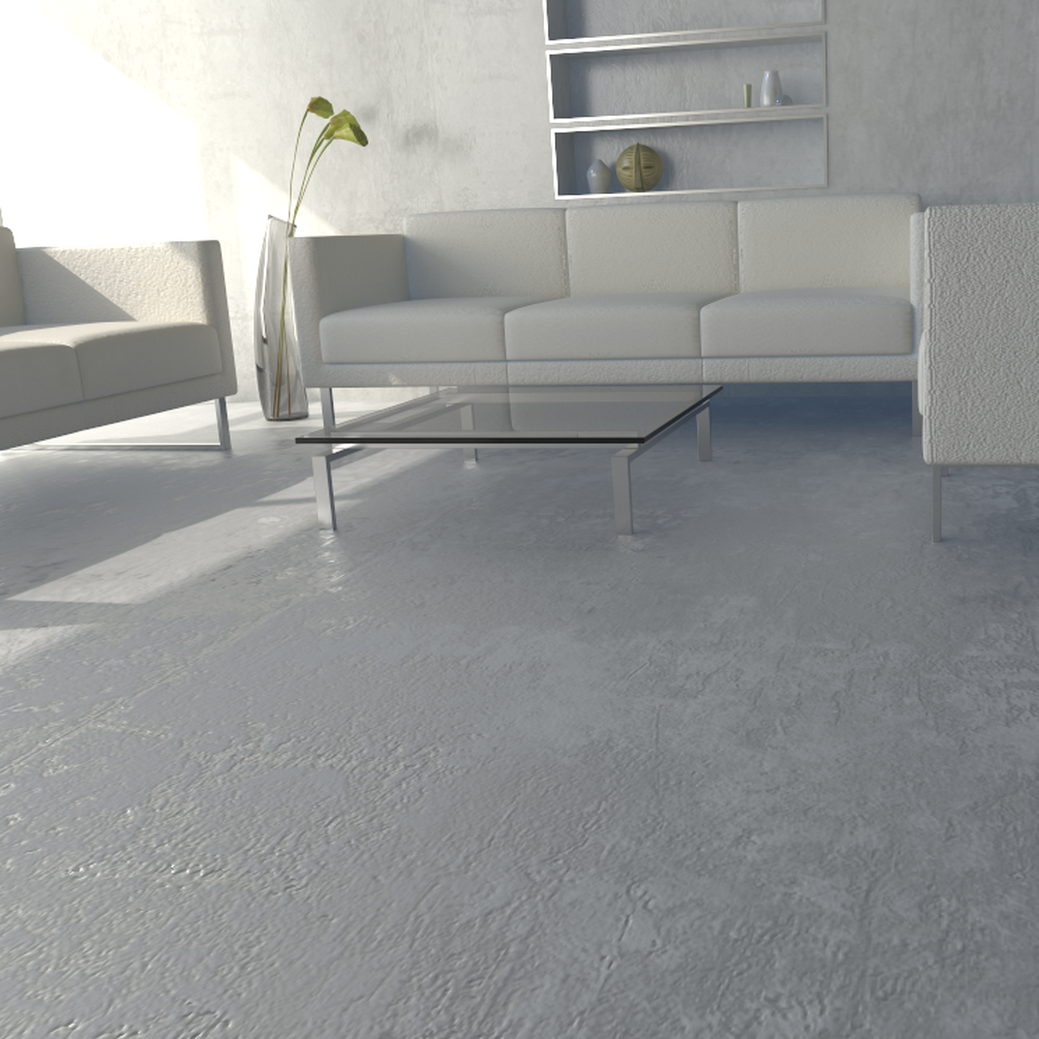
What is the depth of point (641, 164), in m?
4.204
